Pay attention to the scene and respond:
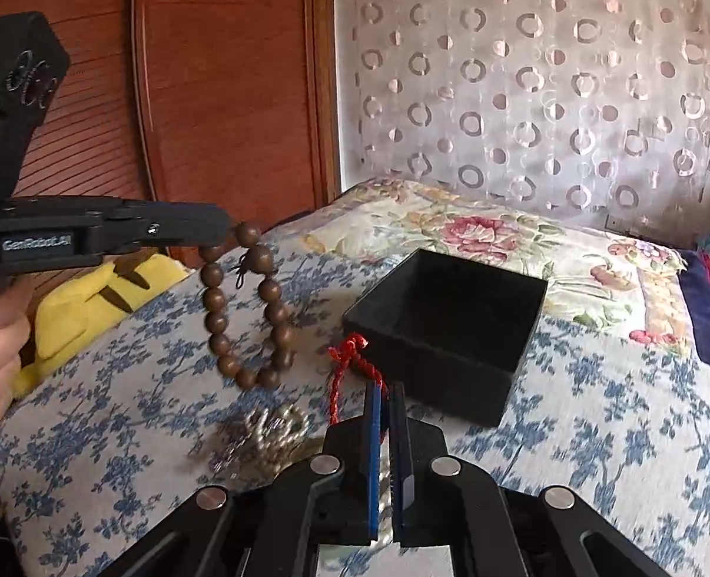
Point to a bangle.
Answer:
(269,437)

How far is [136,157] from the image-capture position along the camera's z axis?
78.3cm

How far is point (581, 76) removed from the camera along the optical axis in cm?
138.0

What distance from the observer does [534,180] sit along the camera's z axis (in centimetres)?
182.2

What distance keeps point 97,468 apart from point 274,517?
0.849 feet

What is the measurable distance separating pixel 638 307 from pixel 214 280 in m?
1.007

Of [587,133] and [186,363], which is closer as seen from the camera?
[186,363]

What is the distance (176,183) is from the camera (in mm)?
887

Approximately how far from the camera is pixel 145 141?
29.92 inches

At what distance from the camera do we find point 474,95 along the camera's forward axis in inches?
69.20

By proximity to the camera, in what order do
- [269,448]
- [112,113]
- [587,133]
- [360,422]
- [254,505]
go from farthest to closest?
[587,133] → [112,113] → [269,448] → [360,422] → [254,505]

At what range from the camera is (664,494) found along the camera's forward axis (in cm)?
14.7

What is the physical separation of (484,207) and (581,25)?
4.088 ft

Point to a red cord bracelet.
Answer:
(348, 372)

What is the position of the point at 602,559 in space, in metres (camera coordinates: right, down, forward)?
(0.046, 0.051, 0.042)

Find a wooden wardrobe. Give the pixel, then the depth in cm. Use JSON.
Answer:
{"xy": [198, 54], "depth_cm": 79.6}

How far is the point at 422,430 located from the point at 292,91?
1.337m

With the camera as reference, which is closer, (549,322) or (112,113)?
(549,322)

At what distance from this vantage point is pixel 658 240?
1.482m

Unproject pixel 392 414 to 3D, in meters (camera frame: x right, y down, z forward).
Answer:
(0.010, 0.036, 0.099)
